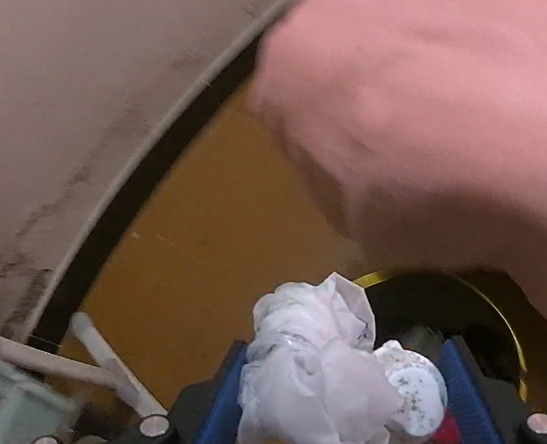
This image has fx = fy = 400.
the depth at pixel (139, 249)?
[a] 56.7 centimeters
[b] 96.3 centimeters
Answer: b
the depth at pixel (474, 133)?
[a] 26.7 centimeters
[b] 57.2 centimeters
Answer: a
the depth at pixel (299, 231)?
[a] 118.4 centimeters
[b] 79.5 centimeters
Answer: b
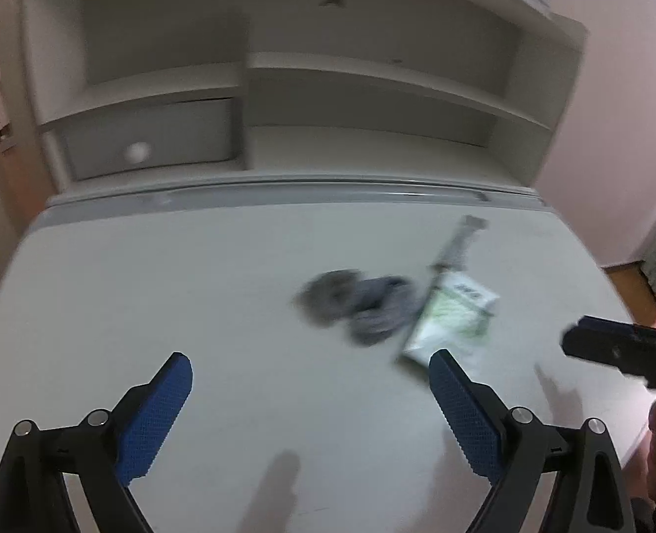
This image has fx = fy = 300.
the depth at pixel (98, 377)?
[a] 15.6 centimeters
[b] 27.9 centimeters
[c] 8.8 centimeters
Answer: a
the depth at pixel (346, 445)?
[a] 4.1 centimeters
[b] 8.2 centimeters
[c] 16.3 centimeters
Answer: c
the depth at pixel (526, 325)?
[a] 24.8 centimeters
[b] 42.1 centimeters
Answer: a
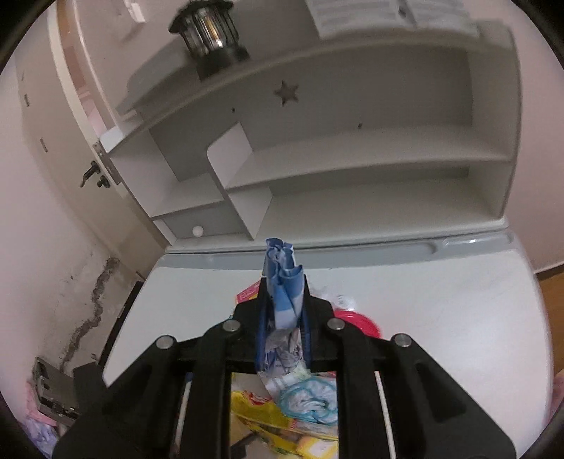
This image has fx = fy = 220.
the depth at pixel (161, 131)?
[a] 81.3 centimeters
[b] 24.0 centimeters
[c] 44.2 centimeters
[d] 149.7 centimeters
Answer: c
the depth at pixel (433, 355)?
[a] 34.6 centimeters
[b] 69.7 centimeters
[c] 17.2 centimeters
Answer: c
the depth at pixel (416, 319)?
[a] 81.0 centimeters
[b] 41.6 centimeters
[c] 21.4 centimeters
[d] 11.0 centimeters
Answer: c
